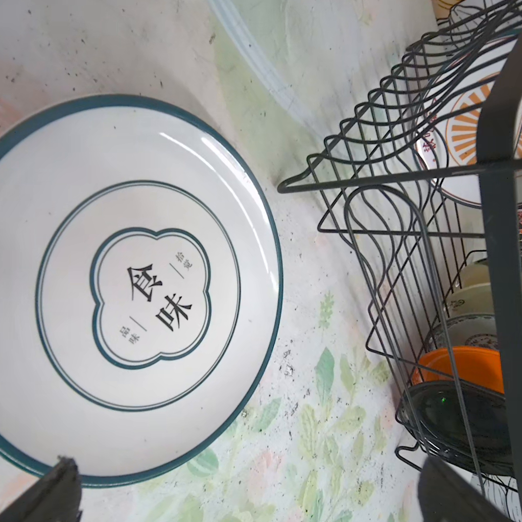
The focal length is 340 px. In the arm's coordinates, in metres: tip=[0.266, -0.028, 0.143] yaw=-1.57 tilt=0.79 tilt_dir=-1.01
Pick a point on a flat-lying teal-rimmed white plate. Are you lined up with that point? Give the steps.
Flat-lying teal-rimmed white plate: pixel (102, 285)
Going straight down, the gripper lands at: (111, 379)
Offset right in the image ≈ -0.003 m
Offset up in the image ≈ 0.045 m
Image right, in the arm's axes = (cos(yaw), sin(yaw)) = (cos(-1.57), sin(-1.57)) = (0.001, -1.000)
Image up, in the arm's axes = (-sin(yaw), cos(yaw)) = (1.000, 0.001)
Move = offset right * image right + offset up * image up = -0.003 * (0.001, -1.000) + 0.045 * (1.000, 0.001) = (0.045, 0.003) m
Target = tip + move = (0.266, -0.028) + (0.045, 0.003) = (0.311, -0.025) m
Distance to move = sqrt(0.045^2 + 0.003^2) = 0.045 m
Lined up (within 0.02 m)? 0.045 >= 0.02, so no
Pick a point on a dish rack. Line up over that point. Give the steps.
Dish rack: pixel (500, 255)
Going straight down, the gripper lands at: (111, 379)
Offset right in the image ≈ 0.159 m
Offset up in the image ≈ 0.059 m
Image right, in the arm's axes = (cos(yaw), sin(yaw)) = (cos(-1.57), sin(-1.57)) = (0.001, -1.000)
Image up, in the arm's axes = (-sin(yaw), cos(yaw)) = (1.000, 0.001)
Move = offset right * image right + offset up * image up = 0.159 * (0.001, -1.000) + 0.059 * (1.000, 0.001) = (0.059, -0.159) m
Target = tip + move = (0.266, -0.028) + (0.059, -0.159) = (0.325, -0.187) m
Distance to move = sqrt(0.059^2 + (-0.159)^2) = 0.170 m
Lined up already (within 0.02 m)? 0.170 >= 0.02, so no
